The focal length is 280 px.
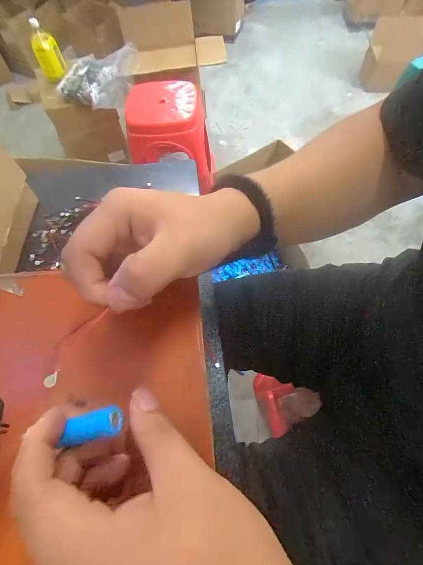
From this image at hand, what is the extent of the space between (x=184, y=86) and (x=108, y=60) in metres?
0.348

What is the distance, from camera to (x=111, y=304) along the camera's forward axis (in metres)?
0.153

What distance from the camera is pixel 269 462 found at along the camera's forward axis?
390 mm

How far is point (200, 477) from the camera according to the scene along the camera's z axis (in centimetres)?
13.0

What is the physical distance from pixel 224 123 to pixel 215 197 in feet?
4.760

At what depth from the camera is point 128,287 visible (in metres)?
0.144

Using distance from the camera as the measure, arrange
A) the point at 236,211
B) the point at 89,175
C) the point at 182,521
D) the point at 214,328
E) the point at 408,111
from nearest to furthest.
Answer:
the point at 182,521, the point at 236,211, the point at 408,111, the point at 214,328, the point at 89,175

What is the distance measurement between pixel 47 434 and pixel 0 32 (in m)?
2.311

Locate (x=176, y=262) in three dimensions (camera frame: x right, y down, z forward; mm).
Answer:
(-19, -11, 150)

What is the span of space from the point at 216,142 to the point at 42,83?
773mm

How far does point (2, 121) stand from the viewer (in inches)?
60.27

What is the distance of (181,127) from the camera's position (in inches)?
37.03

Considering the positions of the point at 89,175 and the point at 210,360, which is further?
the point at 89,175

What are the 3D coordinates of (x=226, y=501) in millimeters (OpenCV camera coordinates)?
(7, 99, 127)

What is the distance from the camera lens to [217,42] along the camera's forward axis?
1320 mm

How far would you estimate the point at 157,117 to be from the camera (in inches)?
39.46

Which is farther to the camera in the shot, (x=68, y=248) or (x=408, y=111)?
(x=408, y=111)

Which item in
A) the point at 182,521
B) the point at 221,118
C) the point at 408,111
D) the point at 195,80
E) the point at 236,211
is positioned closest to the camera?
the point at 182,521

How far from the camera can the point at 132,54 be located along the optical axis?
1.026 meters

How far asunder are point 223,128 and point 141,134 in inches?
24.85

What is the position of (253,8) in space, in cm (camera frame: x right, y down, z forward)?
(27.1, -177.9, 181.1)

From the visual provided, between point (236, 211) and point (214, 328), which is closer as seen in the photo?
point (236, 211)

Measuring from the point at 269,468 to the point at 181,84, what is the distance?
1.179 meters
